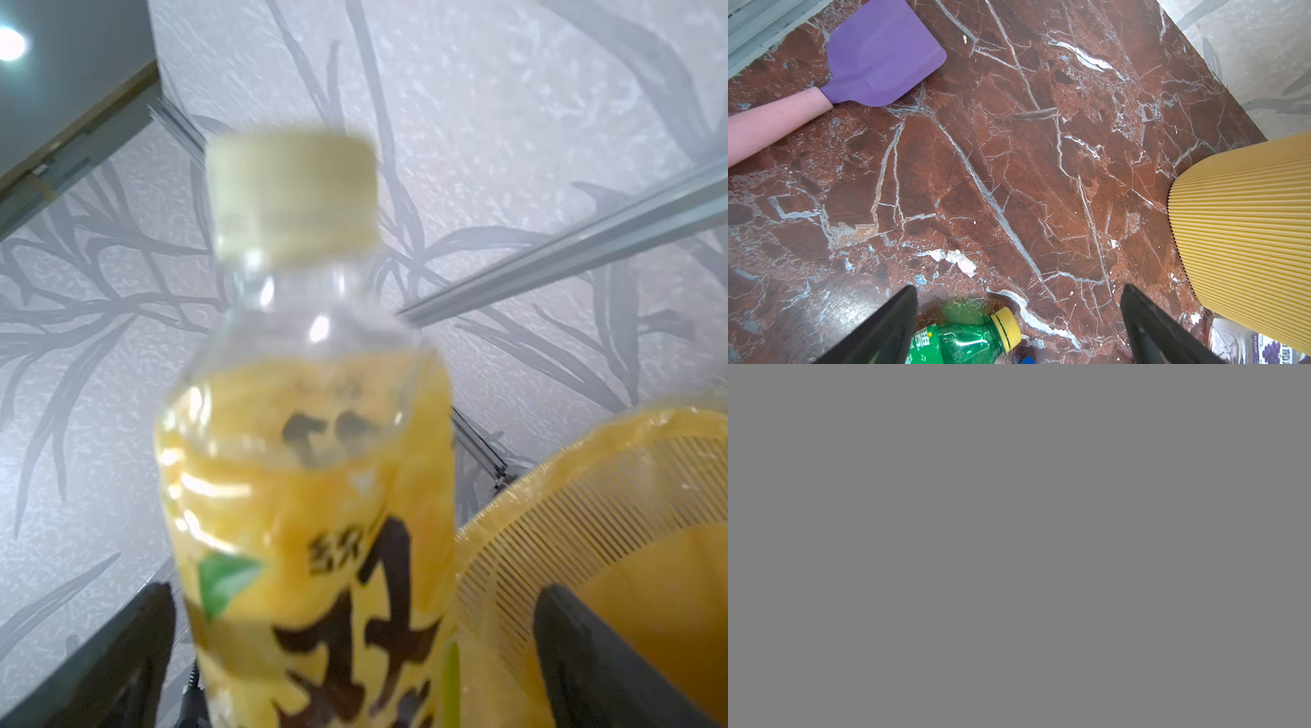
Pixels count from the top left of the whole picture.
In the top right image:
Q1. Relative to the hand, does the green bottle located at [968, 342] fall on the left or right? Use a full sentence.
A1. The lateral correction needed for the green bottle located at [968, 342] is to the left.

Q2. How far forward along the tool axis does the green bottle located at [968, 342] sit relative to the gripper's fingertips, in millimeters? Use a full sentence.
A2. For the fingertips to be even with the green bottle located at [968, 342], the arm must advance 34 millimeters.

